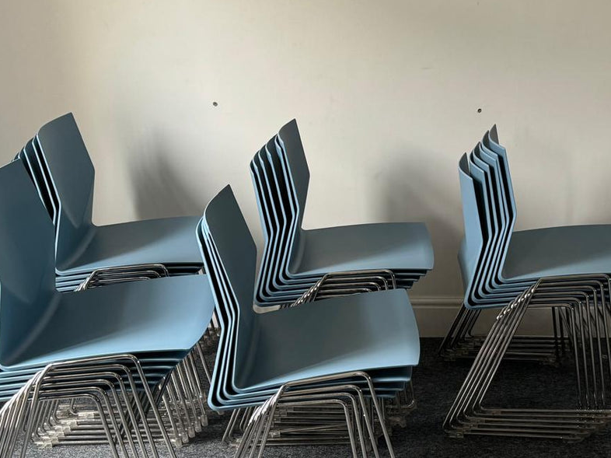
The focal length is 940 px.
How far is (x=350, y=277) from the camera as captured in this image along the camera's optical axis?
12.1 ft

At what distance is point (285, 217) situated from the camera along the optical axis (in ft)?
11.7

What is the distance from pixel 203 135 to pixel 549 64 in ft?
5.05

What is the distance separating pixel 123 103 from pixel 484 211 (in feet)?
5.74

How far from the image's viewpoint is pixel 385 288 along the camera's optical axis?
3.69 metres

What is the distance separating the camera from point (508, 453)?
132 inches

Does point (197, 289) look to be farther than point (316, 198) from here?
No

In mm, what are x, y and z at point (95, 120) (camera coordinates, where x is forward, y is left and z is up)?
(4299, 925, 479)

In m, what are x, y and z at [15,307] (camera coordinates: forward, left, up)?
(2.98, 0.89, -0.24)

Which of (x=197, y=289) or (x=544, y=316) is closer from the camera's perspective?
(x=197, y=289)

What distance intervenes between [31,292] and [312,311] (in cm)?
90

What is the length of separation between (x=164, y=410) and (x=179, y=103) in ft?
4.44

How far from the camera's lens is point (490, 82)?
403cm

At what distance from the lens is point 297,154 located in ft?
12.6

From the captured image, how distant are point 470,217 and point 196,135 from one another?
141 centimetres

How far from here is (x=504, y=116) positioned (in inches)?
160

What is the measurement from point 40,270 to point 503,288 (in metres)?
1.64

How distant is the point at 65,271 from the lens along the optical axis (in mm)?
3671

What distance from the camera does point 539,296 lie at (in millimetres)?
3492

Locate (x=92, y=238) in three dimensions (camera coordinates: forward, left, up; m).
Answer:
(3.99, 0.87, -0.04)

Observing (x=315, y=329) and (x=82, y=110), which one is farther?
(x=82, y=110)
